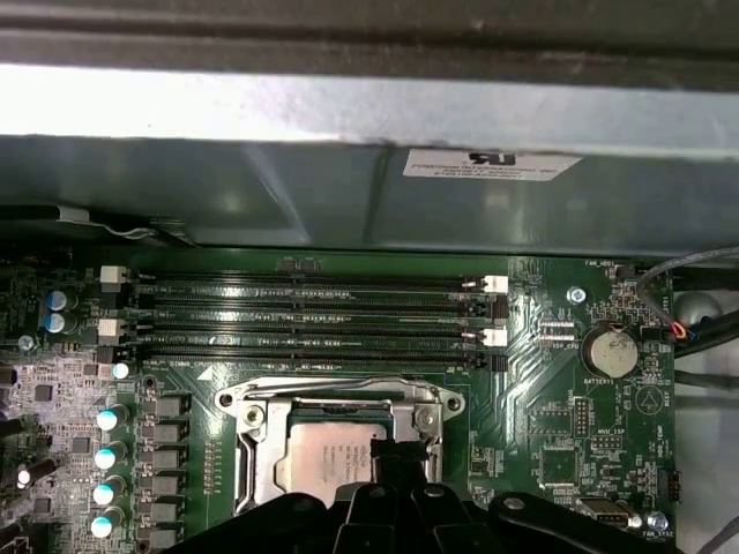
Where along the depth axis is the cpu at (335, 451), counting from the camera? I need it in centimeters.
18.0cm

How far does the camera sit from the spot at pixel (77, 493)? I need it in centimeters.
18.3cm

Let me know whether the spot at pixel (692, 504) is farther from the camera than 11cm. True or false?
True

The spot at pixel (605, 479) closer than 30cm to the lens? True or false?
True

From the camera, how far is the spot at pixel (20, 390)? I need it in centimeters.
18.5cm

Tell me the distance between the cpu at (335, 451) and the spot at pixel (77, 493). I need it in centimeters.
10.7cm

